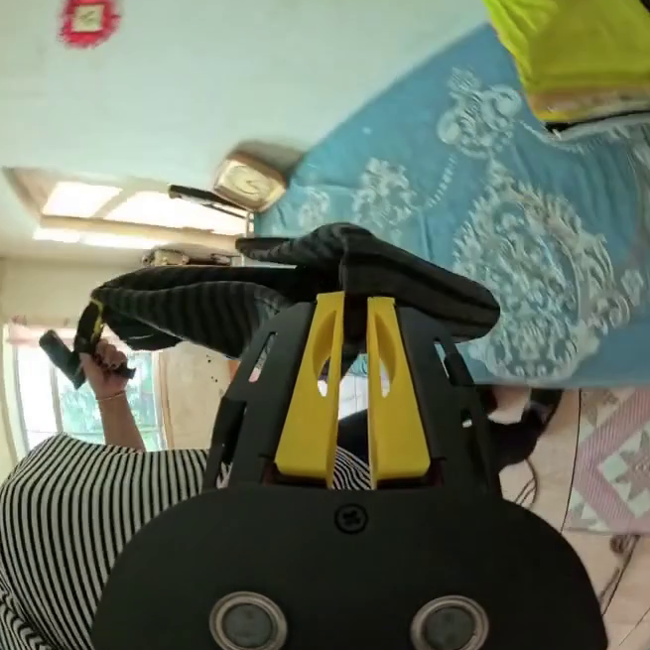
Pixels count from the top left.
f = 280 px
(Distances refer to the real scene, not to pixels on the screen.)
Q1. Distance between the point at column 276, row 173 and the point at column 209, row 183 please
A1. 466 mm.

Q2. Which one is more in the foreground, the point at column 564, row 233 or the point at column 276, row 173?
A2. The point at column 564, row 233.

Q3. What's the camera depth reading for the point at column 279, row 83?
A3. 770 mm.

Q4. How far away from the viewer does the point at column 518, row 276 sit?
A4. 471 mm.

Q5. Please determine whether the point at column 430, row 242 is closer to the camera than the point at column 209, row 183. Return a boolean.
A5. True

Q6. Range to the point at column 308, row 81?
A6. 761 mm.

